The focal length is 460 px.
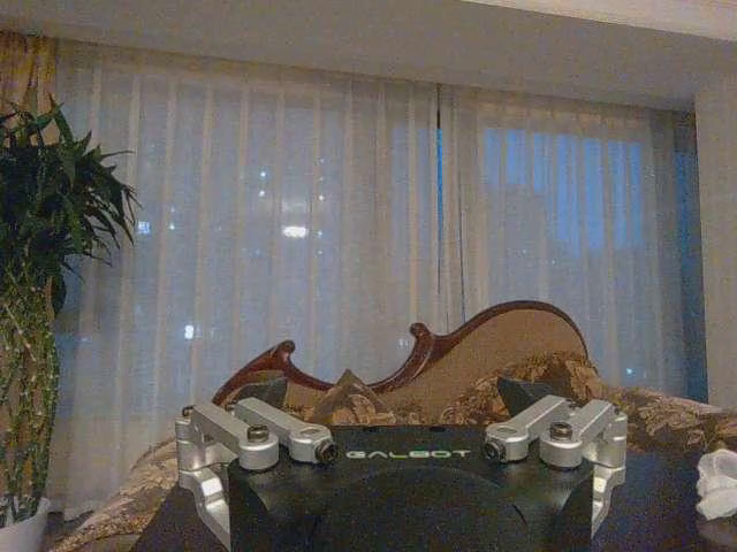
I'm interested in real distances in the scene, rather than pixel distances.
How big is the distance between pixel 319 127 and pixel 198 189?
2.493 ft

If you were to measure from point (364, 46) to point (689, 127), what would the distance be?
2.330 m

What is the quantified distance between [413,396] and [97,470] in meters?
1.669

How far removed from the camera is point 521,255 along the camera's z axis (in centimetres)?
279.9

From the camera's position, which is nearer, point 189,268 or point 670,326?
point 189,268

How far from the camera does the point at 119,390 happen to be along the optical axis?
2.311 metres

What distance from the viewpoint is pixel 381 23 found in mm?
1978

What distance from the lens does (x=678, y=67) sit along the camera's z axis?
224.6cm

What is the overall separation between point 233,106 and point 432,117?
116.0cm

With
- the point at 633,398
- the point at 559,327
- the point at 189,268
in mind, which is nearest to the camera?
the point at 633,398

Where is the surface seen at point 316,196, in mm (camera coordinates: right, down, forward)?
(-307, -486, 2575)

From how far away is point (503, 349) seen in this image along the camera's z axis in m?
1.959

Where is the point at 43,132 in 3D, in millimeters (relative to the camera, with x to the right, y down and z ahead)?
(-1559, -710, 2142)

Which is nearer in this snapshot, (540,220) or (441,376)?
(441,376)

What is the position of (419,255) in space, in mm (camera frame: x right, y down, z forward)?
(289, -151, 2658)

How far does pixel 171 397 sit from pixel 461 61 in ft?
7.510

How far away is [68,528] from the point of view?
2128 millimetres

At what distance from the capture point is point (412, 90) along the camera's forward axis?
272.0 centimetres

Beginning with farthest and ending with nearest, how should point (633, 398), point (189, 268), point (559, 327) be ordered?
point (189, 268) → point (559, 327) → point (633, 398)

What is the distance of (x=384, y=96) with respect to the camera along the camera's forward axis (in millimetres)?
2676

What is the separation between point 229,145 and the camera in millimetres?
2501

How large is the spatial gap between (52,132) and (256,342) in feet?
4.669

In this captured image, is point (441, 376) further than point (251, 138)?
No
